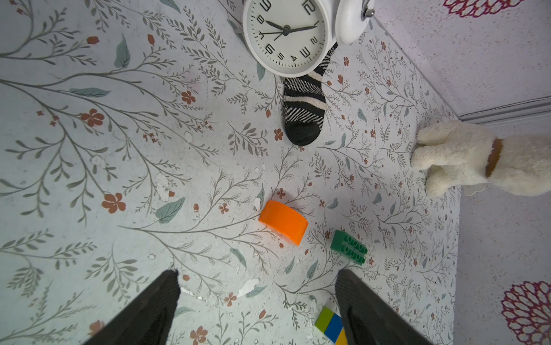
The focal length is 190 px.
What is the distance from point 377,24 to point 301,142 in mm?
334

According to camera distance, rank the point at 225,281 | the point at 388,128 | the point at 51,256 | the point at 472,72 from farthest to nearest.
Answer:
1. the point at 472,72
2. the point at 388,128
3. the point at 225,281
4. the point at 51,256

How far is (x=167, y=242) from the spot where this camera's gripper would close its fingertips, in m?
0.149

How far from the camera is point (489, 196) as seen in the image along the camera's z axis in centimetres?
61.8

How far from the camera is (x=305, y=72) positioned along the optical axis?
23.9 centimetres

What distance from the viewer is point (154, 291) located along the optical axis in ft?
0.252

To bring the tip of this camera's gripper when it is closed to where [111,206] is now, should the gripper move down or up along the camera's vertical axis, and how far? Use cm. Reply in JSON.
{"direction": "up", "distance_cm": 2.0}

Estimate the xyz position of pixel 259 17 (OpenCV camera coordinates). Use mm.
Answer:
(-3, -159, 213)

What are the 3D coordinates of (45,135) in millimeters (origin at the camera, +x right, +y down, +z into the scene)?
(-182, -29, 161)

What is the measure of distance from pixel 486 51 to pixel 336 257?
596 mm

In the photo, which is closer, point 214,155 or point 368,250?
point 214,155

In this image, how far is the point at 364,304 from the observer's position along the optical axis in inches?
2.83

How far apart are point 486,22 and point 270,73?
511 millimetres

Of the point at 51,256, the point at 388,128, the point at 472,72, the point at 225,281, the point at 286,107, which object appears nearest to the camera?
the point at 51,256

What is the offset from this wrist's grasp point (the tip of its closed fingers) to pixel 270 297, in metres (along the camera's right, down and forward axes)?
(0.011, 0.109, 0.165)

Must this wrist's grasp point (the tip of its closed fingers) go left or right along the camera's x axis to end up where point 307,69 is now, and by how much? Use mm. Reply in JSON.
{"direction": "right", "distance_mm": 55}

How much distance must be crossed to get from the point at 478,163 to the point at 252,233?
0.493m

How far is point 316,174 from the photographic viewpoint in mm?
308

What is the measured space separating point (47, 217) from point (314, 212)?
29.9 centimetres

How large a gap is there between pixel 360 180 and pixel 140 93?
36.1 centimetres

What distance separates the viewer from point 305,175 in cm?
29.7

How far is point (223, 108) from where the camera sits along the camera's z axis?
23.8 cm

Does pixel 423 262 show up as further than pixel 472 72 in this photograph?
No

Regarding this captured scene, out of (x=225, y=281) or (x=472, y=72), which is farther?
(x=472, y=72)

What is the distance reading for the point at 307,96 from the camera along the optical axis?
0.290 m

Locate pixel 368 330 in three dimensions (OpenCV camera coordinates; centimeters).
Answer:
(4.1, 5.8, 7.5)

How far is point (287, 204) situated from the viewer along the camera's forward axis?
280 millimetres
